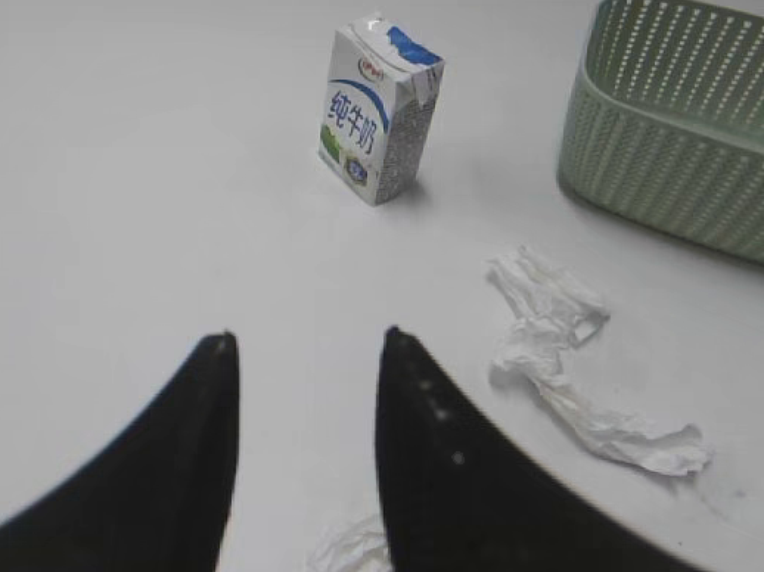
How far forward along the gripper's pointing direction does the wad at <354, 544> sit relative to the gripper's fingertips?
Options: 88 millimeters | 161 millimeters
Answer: 161 millimeters
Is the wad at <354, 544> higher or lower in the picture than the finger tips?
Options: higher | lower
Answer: lower
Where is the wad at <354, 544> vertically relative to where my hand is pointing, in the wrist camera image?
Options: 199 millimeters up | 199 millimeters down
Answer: 199 millimeters down
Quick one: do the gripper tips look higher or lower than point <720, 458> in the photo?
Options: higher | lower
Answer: higher
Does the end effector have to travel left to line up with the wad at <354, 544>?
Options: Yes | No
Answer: No
